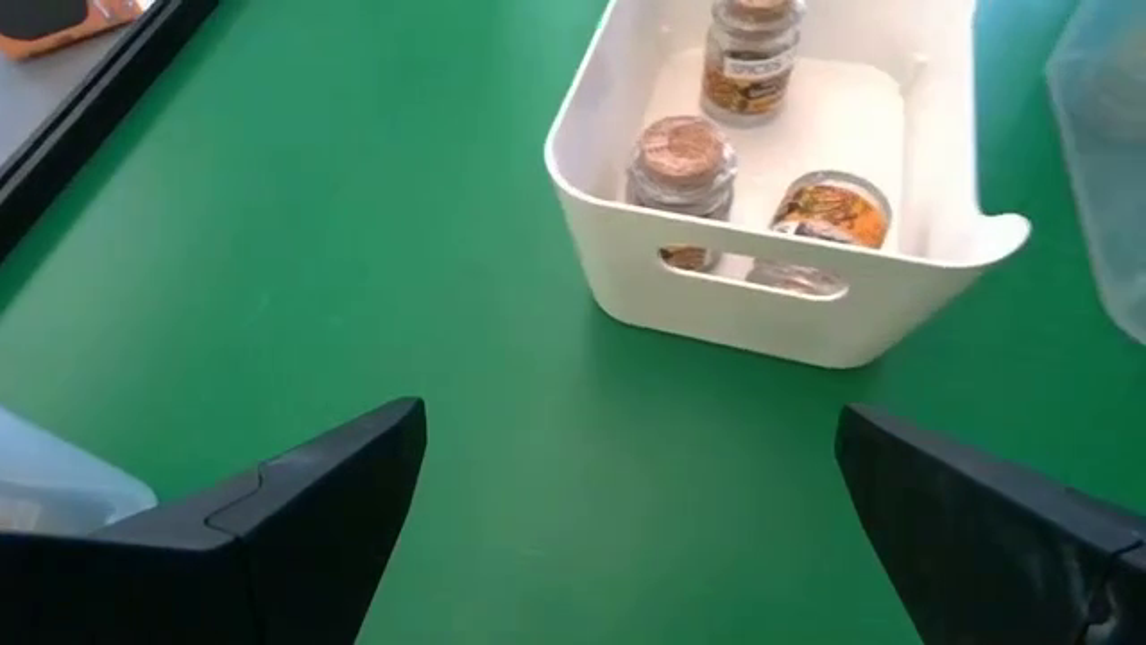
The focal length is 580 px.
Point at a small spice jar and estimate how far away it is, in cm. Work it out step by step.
Location: (754, 34)
Edges: (707, 51), (791, 67)
Span in pixels = √((791 - 707)² + (67 - 51)²) = 86 px
True span ≈ 3.9 cm
Depth = focal length × true span / span in pixels = 580 × 3.9 / 86 = 26.3 cm
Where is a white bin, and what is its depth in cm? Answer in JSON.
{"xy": [878, 119], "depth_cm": 28.2}
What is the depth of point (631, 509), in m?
0.208
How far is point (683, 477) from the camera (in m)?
0.212
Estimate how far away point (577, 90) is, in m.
0.191
